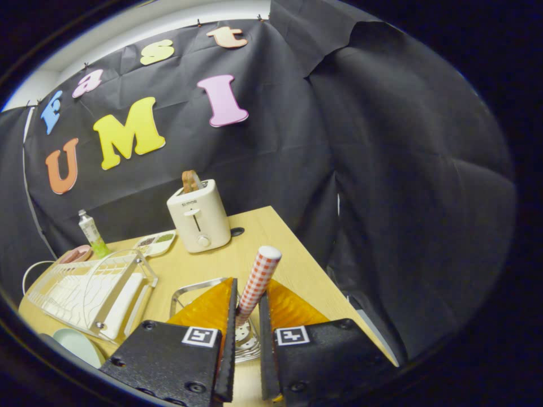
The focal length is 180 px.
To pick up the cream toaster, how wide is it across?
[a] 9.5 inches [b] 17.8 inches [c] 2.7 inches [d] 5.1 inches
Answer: [d] 5.1 inches
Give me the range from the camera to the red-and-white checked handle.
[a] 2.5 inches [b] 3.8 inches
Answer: [b] 3.8 inches
